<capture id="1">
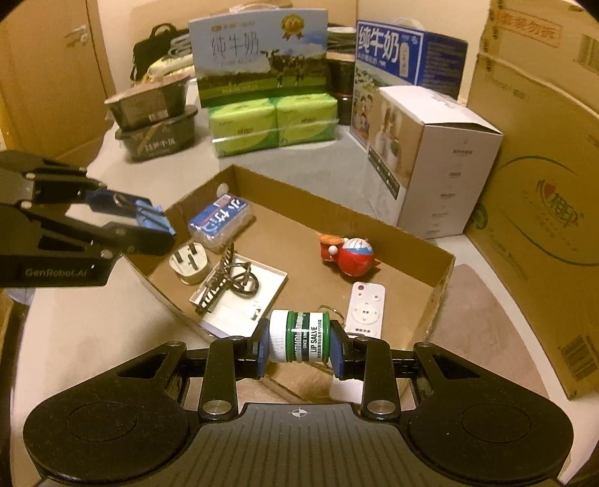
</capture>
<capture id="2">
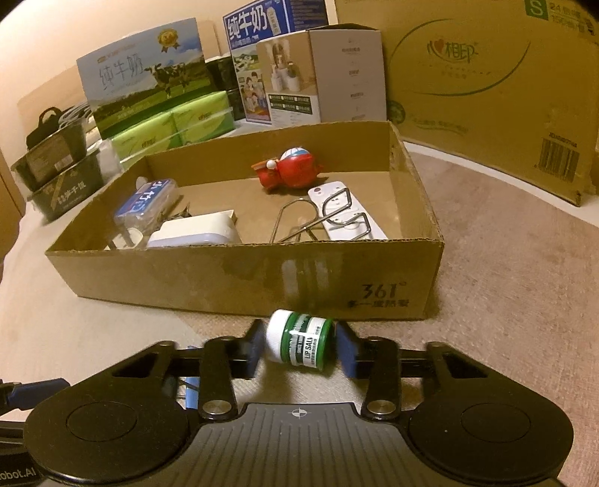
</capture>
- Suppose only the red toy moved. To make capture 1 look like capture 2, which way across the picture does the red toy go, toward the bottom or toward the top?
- Toward the top
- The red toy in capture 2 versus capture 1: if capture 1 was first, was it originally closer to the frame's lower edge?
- Yes
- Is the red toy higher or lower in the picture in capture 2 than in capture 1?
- Higher
